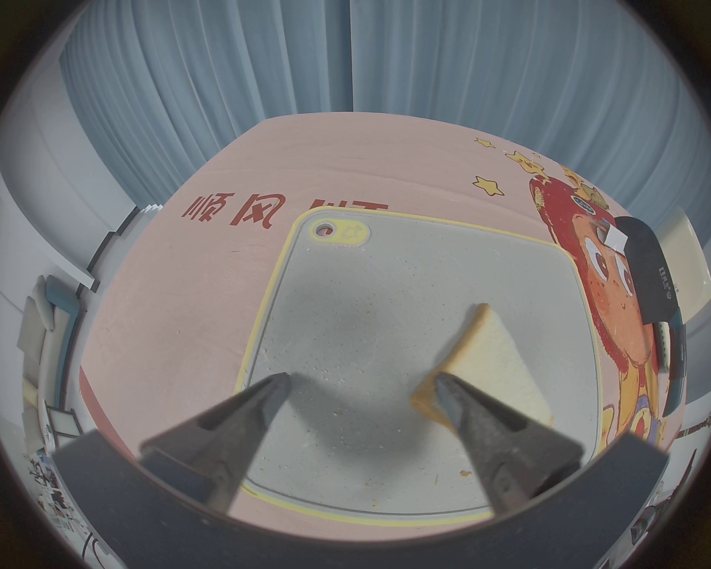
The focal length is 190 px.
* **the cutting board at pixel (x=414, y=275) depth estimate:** 4.8 inches.
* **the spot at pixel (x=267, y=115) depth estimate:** 28.2 inches.
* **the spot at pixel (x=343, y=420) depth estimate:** 3.3 inches.
